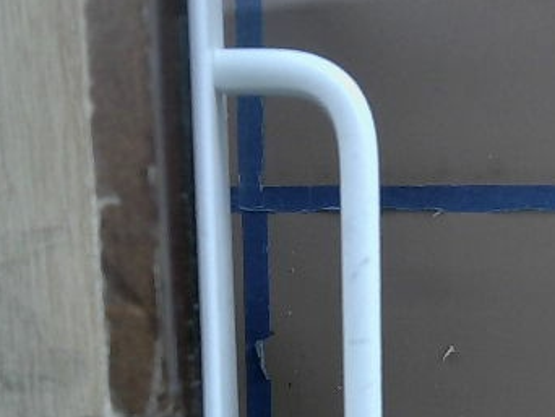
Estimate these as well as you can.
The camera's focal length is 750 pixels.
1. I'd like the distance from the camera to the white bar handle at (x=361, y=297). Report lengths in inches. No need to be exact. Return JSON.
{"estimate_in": 6}
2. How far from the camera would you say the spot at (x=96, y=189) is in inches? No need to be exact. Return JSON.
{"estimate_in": 5}
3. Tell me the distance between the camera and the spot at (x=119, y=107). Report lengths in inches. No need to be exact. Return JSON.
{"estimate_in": 5}
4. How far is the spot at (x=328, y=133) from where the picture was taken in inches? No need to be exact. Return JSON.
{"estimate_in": 11}
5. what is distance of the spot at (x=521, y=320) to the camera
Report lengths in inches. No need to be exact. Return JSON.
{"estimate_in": 11}
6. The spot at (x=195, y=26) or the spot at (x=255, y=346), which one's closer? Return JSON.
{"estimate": "spot at (x=195, y=26)"}
